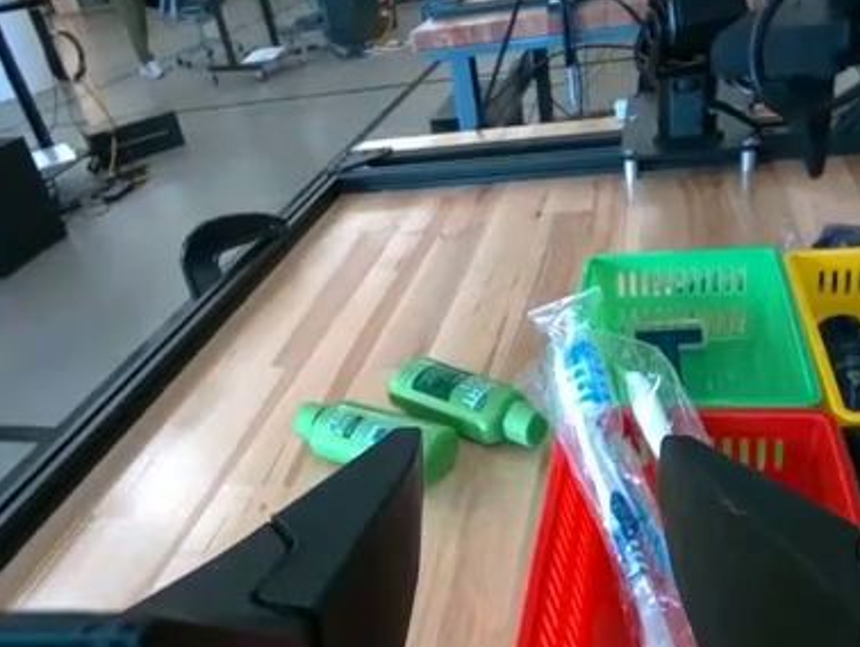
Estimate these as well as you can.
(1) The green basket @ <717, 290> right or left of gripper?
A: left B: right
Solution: B
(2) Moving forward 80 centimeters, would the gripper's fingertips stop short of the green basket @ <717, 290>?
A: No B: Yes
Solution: A
